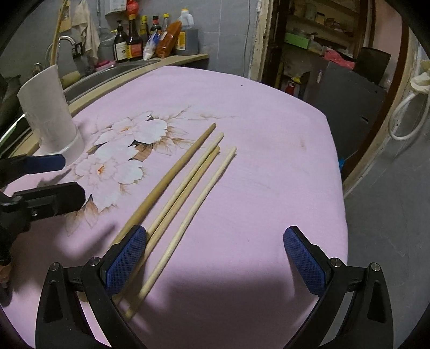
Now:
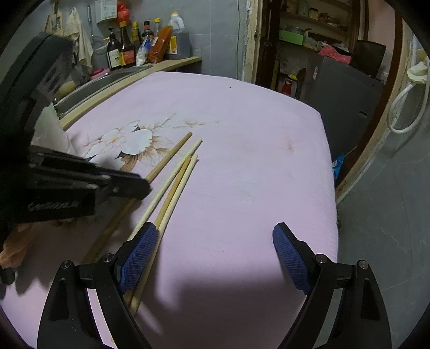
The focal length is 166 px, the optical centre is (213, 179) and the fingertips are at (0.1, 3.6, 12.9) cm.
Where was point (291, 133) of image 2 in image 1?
[302, 132]
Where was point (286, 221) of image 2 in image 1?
[298, 225]
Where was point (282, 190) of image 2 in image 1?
[296, 187]
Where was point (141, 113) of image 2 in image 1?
[153, 104]
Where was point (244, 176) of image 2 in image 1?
[261, 170]
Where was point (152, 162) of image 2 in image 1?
[169, 152]
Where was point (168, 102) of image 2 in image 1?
[180, 95]
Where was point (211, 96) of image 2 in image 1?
[224, 92]
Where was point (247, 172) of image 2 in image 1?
[263, 167]
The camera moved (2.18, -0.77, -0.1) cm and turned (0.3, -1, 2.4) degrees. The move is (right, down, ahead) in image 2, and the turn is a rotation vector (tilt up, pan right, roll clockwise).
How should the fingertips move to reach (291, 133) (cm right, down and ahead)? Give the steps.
Same point in image 1: (302, 132)
Lens distortion: too large to triangulate
Depth ≈ 21.0 cm
Right of the camera ≈ 11.0 cm
Down from the camera ≈ -6.4 cm
From the fingertips = (right, down, depth) - fingertips = (11.0, -6.4, 21.0) - (0.1, 3.6, 12.9) = (10.9, -10.0, 8.1) cm
Would the fingertips close on that exact spot? no
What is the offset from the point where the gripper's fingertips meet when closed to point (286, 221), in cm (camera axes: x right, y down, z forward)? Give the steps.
Same point in image 1: (298, 225)
Lens distortion: too large to triangulate
Depth ≈ 12.6 cm
Right of the camera ≈ 6.1 cm
Down from the camera ≈ 3.6 cm
From the fingertips = (right, down, depth) - fingertips = (6.1, 3.6, 12.6) - (0.1, 3.6, 12.9) = (6.0, 0.0, -0.3) cm
Would the fingertips close on that exact spot? no
